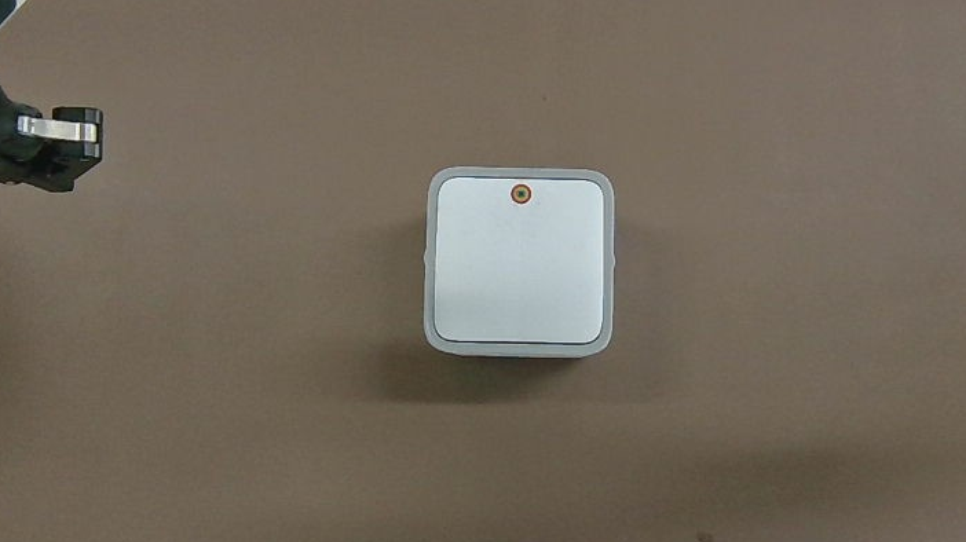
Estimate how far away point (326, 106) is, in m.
0.898
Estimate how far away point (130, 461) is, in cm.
84.8
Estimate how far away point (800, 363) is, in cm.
87.1
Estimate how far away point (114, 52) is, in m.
0.898
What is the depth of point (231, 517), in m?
0.850
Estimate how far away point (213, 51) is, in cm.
90.2
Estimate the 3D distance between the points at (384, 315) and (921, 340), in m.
0.501
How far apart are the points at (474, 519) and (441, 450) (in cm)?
6.8
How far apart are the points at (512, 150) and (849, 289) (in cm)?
34.4
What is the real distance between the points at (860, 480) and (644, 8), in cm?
49.2
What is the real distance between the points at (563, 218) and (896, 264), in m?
0.342
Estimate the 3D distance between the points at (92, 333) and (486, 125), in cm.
40.9
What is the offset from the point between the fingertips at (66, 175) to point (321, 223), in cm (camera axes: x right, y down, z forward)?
8.7, 1.3, 30.4
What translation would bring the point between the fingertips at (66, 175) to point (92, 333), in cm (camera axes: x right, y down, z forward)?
-11.5, 11.5, 27.6
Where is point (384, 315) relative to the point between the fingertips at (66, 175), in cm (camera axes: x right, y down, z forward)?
14.9, 10.0, 29.0
